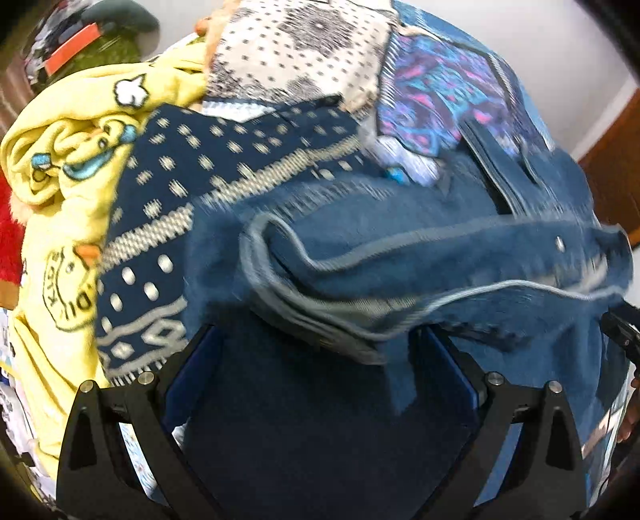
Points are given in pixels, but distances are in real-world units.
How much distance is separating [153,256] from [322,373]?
0.384 feet

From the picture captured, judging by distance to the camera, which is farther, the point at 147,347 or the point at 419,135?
the point at 419,135

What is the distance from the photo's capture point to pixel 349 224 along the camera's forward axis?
130 mm

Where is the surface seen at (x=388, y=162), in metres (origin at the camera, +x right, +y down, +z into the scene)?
(0.059, -0.083, 0.196)

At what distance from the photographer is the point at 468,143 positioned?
0.154 metres

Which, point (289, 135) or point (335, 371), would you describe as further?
point (289, 135)

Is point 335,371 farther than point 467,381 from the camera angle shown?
Yes

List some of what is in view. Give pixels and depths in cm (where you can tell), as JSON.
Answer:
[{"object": "yellow cartoon blanket", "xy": [67, 199]}, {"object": "navy dotted cloth", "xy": [224, 168], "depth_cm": 15.8}]

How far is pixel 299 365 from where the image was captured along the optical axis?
0.111 m

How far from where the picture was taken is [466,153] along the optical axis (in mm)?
158

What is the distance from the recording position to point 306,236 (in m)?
0.124

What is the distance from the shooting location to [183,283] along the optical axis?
0.127m

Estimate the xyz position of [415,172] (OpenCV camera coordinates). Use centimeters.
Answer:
(8.7, -7.7, 20.1)

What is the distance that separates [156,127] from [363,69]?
26.5 cm

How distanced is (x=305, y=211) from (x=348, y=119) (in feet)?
0.492

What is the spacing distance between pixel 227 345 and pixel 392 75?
37.0 centimetres

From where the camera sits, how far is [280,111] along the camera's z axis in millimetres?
223

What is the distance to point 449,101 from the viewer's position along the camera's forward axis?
230mm
